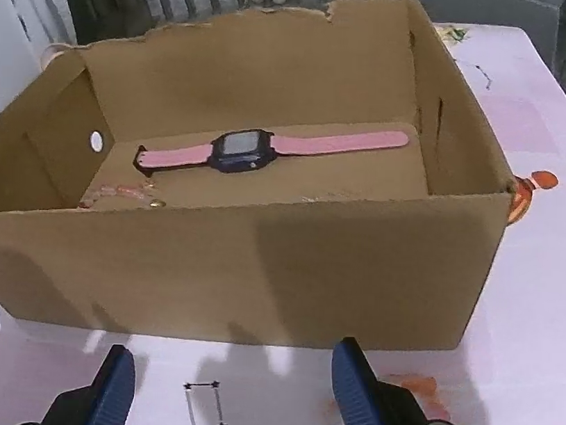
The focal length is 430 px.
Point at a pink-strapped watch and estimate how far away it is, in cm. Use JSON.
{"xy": [248, 149], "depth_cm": 33.0}
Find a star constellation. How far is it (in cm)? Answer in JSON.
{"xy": [213, 385], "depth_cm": 23.0}
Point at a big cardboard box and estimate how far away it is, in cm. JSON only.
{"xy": [375, 247], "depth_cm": 15.0}
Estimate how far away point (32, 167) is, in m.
0.308
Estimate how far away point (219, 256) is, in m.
0.173
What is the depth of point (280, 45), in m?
0.309
